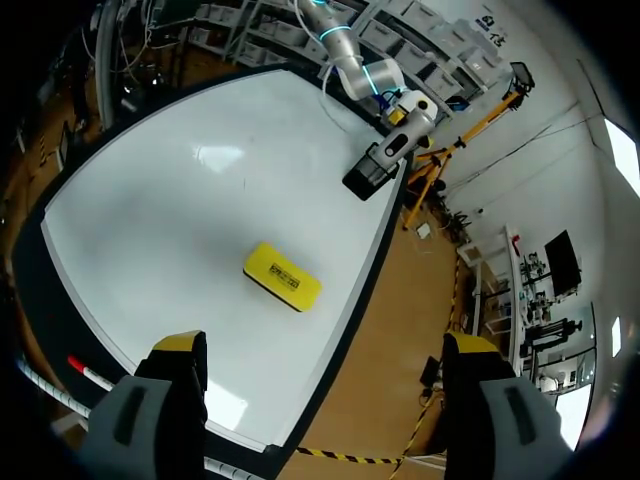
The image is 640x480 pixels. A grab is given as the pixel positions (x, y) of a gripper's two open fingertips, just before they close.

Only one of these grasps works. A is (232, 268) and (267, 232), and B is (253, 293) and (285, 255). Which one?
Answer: B

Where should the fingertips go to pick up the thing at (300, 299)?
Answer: [[272, 311], [297, 261]]

